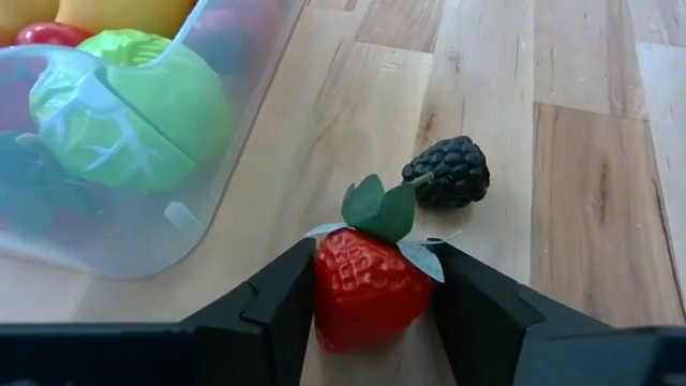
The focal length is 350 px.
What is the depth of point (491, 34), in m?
0.163
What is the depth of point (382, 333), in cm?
9.0
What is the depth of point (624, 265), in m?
0.109
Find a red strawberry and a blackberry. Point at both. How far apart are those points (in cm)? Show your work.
Red strawberry: pixel (372, 295), depth ≈ 8.5 cm
Blackberry: pixel (453, 159), depth ≈ 10.6 cm
Difference across the image ≈ 4.4 cm
Depth difference = 10.6 − 8.5 = 2.1 cm
Distance = √(difference across the image² + depth difference²) = √(4.4² + 2.1²) = 4.9 cm
